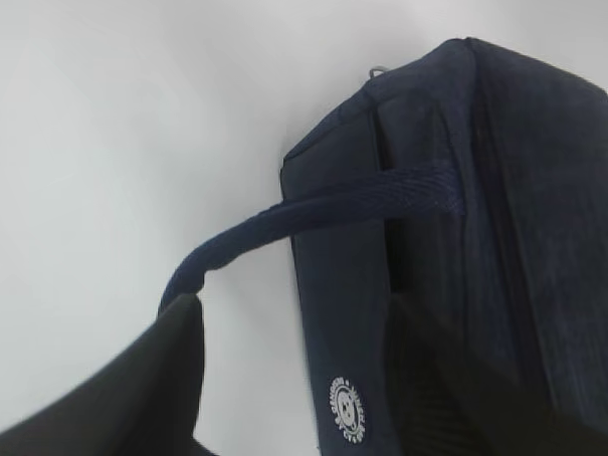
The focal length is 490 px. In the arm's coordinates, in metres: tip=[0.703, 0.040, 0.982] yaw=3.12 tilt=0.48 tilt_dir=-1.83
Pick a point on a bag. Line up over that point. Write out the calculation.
Bag: at (457, 365)
Going straight down, the gripper lands at: (252, 277)
Offset right in the picture: about 0.023 m
Offset up in the picture: about -0.001 m
Picture right, in the arm's axes = (cos(yaw), sin(yaw)) = (cos(3.12), sin(3.12)) = (-1.000, 0.022)
Picture up, in the arm's axes = (-sin(yaw), cos(yaw)) = (-0.022, -1.000)
Move = offset right * picture right + offset up * picture up = 0.023 * (-1.000, 0.022) + (-0.001) * (-0.022, -1.000) = (-0.023, 0.002) m
Target = tip + move = (0.703, 0.040) + (-0.023, 0.002) = (0.680, 0.042) m
Length of the move = sqrt((-0.023)^2 + 0.002^2) = 0.023 m
Lined up before moving (within 0.02 m)? 0.023 >= 0.02, so no
